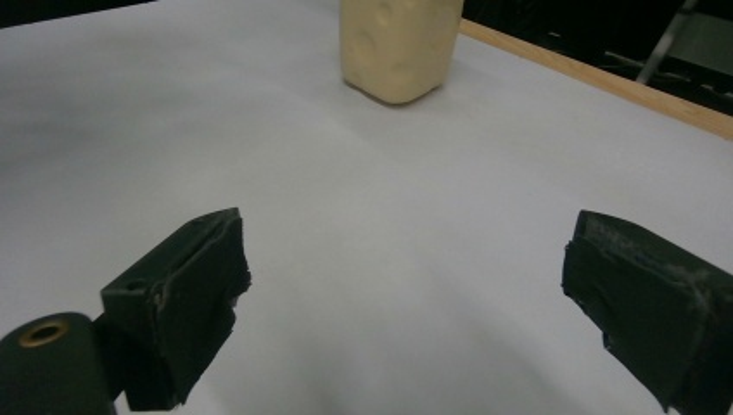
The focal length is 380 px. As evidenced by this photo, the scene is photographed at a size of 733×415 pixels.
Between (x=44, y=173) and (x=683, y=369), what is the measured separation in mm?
342

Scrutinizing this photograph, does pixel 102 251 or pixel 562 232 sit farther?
pixel 562 232

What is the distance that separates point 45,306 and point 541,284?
26.6 centimetres

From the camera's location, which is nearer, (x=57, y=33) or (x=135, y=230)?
(x=135, y=230)

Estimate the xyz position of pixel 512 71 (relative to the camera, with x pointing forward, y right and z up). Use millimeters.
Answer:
(391, 155, 143)

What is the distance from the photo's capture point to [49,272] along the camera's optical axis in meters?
0.21

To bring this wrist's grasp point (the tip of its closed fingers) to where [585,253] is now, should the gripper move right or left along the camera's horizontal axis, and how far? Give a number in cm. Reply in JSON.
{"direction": "right", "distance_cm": 4.0}

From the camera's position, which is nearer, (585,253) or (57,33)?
(585,253)

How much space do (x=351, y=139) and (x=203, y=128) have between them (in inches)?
4.72

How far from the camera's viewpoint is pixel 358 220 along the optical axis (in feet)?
0.79

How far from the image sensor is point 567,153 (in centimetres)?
29.9

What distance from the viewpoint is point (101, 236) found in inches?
8.80

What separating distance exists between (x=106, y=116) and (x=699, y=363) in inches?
14.87

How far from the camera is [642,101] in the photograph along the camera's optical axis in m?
0.40

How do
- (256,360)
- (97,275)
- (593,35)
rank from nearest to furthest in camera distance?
1. (256,360)
2. (97,275)
3. (593,35)

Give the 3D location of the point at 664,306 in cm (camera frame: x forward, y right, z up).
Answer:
(6.5, 5.2, -1.7)

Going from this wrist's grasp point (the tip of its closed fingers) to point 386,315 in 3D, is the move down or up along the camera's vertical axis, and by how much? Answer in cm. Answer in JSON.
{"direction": "down", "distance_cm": 4.8}

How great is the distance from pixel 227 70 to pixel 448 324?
0.32 metres

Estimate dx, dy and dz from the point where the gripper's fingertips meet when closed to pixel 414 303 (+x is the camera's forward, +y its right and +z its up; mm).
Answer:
(90, 17, -43)

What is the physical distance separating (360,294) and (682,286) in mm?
156

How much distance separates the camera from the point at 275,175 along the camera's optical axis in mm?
266

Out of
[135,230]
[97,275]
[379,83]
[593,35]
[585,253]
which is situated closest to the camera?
[585,253]

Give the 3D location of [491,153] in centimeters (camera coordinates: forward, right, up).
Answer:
(29.5, 10.0, 4.4)

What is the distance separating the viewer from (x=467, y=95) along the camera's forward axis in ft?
1.16

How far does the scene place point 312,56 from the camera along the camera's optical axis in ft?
1.29

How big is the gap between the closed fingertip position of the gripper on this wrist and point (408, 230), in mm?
126

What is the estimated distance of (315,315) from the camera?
0.639 feet
